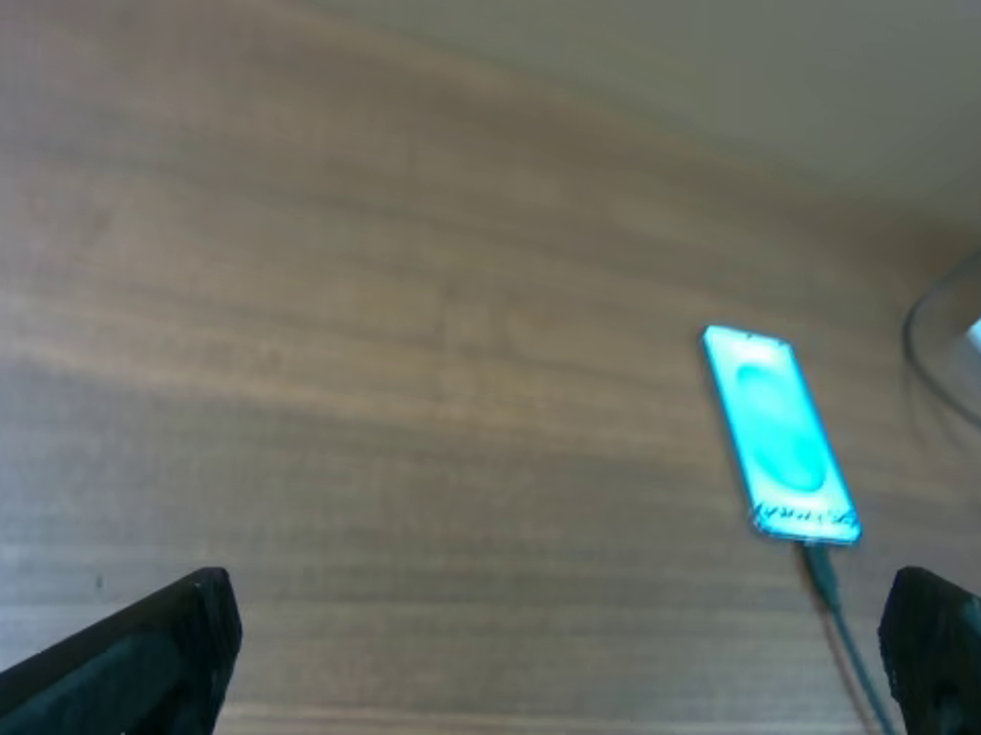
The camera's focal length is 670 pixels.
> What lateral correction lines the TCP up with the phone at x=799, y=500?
right: 12.6cm
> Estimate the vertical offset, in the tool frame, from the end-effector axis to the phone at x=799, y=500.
down: 14.9cm
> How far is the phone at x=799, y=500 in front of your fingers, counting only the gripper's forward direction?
21.9cm
